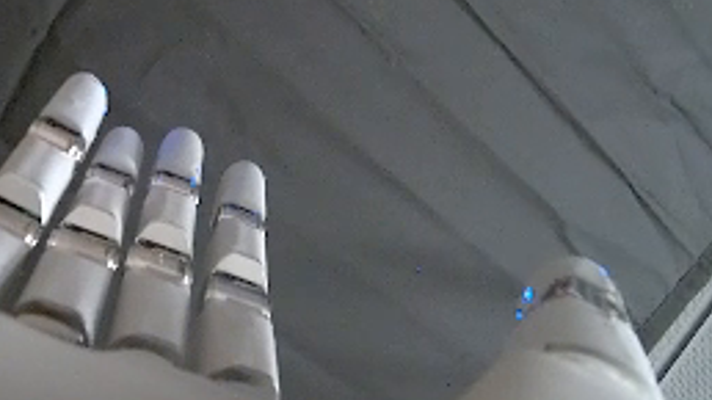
Could you tell me how far apart the surface at (677, 395) and the surface at (426, 291) really are?

86.7 centimetres

What's the distance to the surface at (426, 291) from the camera position?

73.3 centimetres

What's the z-distance of the surface at (59, 31) from the camera?

50.7 centimetres

